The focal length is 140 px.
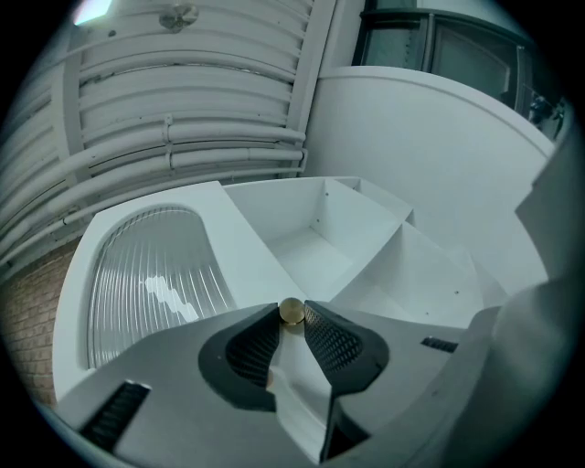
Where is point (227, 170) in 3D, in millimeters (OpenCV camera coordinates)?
(-460, -438, 853)

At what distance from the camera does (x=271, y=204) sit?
1.405ft

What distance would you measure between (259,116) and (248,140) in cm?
24.8

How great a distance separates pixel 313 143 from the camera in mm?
1186

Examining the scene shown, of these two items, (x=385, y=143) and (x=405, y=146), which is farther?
(x=385, y=143)

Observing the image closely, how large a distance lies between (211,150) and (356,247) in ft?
3.12

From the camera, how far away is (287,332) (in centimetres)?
10.4

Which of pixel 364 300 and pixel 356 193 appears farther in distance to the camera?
pixel 356 193

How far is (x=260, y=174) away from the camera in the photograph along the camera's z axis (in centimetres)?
100.6

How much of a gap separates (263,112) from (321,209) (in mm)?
1184

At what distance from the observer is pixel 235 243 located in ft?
0.51

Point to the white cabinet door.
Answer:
(150,284)

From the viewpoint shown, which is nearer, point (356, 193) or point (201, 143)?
point (356, 193)

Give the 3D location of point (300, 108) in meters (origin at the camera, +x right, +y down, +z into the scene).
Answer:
(0.062, -1.172, 1.026)

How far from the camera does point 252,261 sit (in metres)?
0.14

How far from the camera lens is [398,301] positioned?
0.40 meters

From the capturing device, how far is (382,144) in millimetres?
752

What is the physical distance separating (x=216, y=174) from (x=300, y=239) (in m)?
0.71
